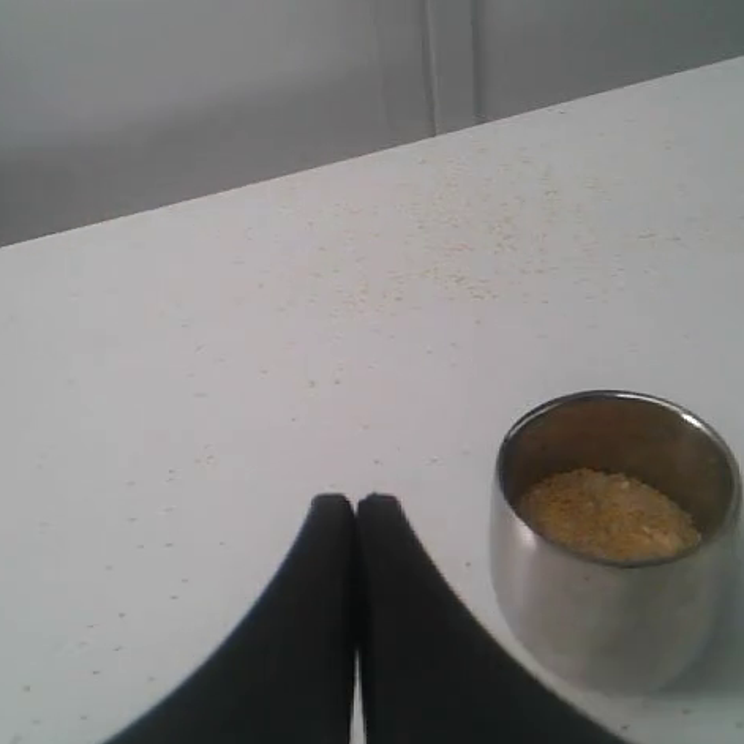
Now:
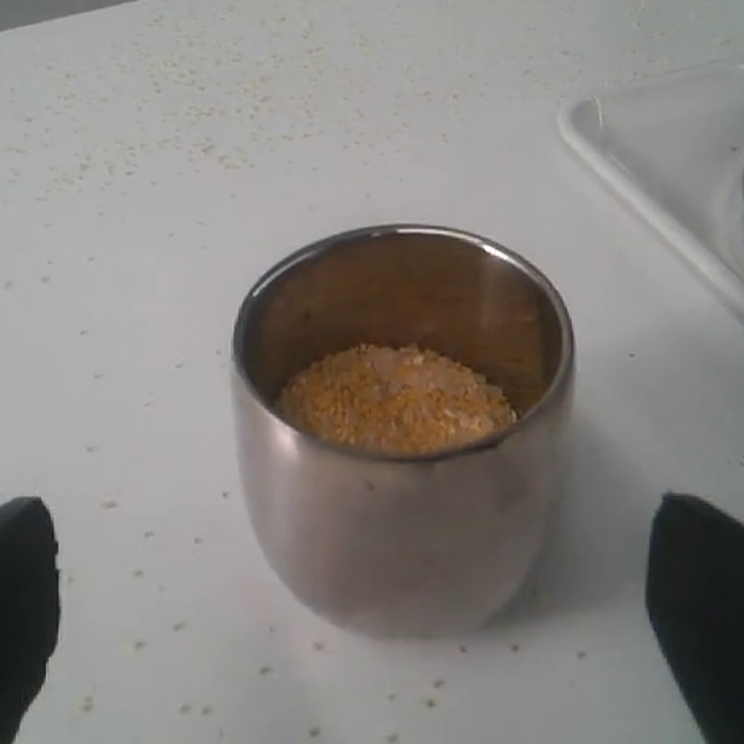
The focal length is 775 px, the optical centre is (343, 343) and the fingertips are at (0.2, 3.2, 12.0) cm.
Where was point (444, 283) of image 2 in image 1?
[649, 434]
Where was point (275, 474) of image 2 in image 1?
[516, 559]
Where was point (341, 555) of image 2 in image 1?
[561, 621]
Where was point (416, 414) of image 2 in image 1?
[620, 527]
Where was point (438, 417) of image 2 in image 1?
[637, 531]
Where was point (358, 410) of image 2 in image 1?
[576, 519]
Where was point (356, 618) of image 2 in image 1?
[566, 668]
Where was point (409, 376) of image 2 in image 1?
[617, 497]
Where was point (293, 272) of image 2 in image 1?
[537, 420]
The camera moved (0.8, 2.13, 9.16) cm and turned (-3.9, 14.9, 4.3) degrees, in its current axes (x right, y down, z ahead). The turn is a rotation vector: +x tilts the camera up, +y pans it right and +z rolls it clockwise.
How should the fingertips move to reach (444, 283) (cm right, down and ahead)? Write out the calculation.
Match in image 1: (649, 434)
Lens distortion: small
With the camera's turn undone = (649, 434) rotated by (3.9, -14.9, -4.3) degrees = (436, 362)
Parallax in y = 362 - 283 = 79 px
Pixels from centre = 362 - 343 = 19 px
Depth = (focal length * move down - pixels from centre * move ahead) / parallax = (775 * 2.13 - 19 * 9.16) / 79 = (1650.75 - 174.04) / 79 = 1476.71 / 79 = 18.7 cm
Right of the camera = (x - centre x) * depth / focal length = (444 - 343) * 18.7 / 775 = 2.4 cm
Down from the camera = (y - centre y) * depth / focal length = (283 - 343) * 18.7 / 775 = -1.4 cm
Offset = (right, down, depth) - fingertips = (2.4, -1.4, 18.7) - (0.2, 3.2, 12.0) = (2.2, -4.6, 6.7) cm
Is that point where the fingertips would close? no
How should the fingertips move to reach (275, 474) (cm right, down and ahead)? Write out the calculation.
Match in image 1: (516, 559)
Lens distortion: small
With the camera's turn undone = (516, 559) rotated by (3.9, -14.9, -4.3) degrees = (324, 493)
Parallax in x = 324 - 275 = 49 px
Pixels from centre = 324 - 343 = -19 px
Depth = (focal length * move right - pixels from centre * move ahead) / parallax = (775 * 0.8 - (-19) * 9.16) / 49 = (620 - (-174.04)) / 49 = 794.04 / 49 = 16.2 cm
Right of the camera = (x - centre x) * depth / focal length = (275 - 343) * 16.2 / 775 = -1.4 cm
Down from the camera = (y - centre y) * depth / focal length = (474 - 343) * 16.2 / 775 = 2.7 cm
Offset = (right, down, depth) - fingertips = (-1.4, 2.7, 16.2) - (0.2, 3.2, 12.0) = (-1.6, -0.5, 4.2) cm
Is that point where the fingertips would close? no
